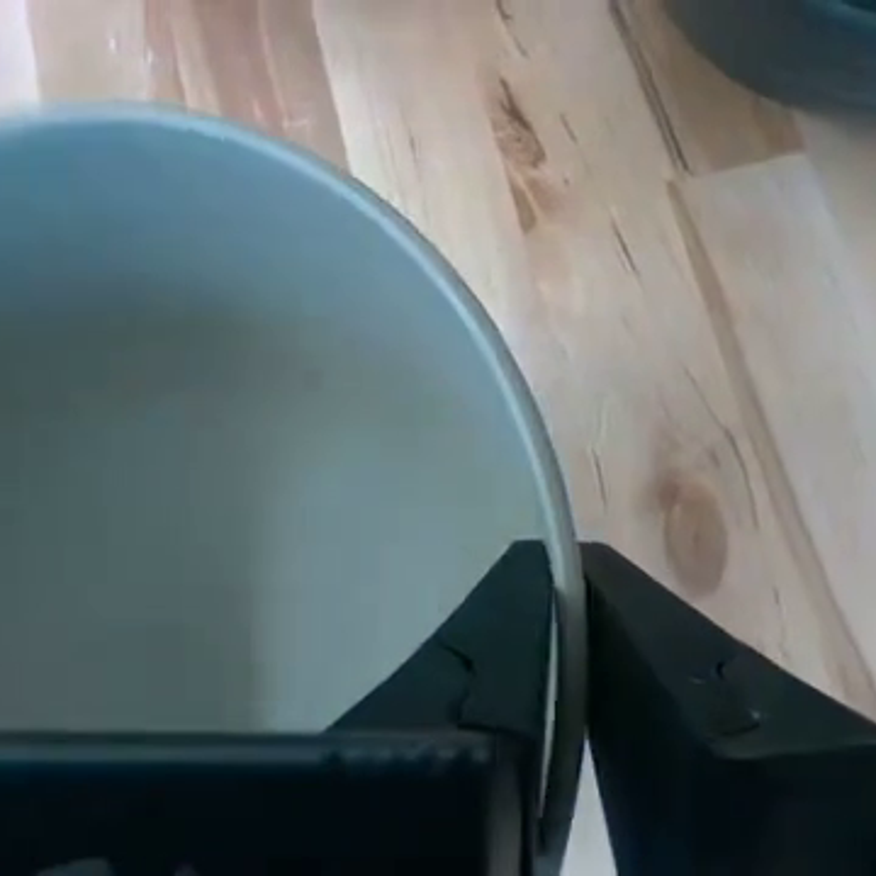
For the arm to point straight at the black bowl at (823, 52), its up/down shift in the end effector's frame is 0.078 m up.
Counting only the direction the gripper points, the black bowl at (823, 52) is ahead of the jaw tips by 0.099 m.
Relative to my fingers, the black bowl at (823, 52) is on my right.
